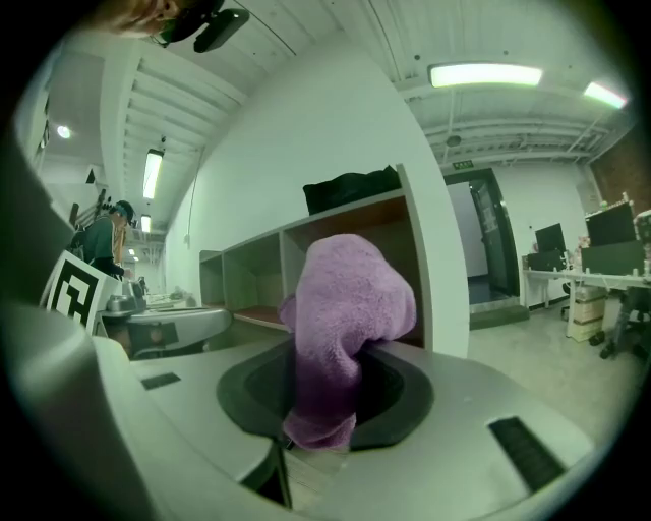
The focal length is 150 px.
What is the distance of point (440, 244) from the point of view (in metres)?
0.277

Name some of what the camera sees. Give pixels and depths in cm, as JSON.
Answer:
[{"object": "fluffy purple cloth", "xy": [340, 326], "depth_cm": 7.8}]

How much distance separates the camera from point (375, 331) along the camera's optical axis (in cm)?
8.0

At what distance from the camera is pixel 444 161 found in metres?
1.916

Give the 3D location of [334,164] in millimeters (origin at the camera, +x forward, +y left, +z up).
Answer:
(423, -25, 279)

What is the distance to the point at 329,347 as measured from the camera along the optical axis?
7.5 cm

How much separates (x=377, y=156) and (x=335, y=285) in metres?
0.409

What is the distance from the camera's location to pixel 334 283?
9.7 centimetres

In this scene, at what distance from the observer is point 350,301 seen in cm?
8.6

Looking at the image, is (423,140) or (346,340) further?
(423,140)

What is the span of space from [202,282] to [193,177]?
1814mm

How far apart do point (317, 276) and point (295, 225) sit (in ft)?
0.738

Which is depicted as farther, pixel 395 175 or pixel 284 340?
pixel 395 175

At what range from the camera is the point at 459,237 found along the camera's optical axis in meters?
0.259

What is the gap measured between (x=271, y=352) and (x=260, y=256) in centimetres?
46.5

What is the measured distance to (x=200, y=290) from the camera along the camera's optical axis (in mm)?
621

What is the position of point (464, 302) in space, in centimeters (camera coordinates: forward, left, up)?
(24.5, -28.6, -9.6)
